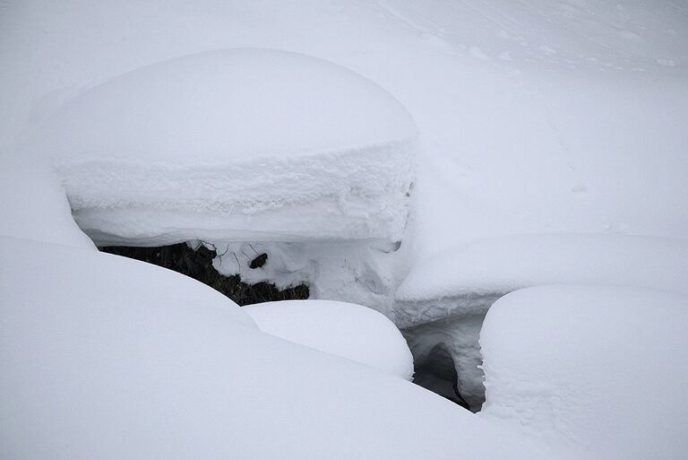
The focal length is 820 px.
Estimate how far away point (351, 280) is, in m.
4.95
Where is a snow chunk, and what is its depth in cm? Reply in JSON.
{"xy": [235, 151], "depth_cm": 414.2}
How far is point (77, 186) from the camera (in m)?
4.32
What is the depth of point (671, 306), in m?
3.71
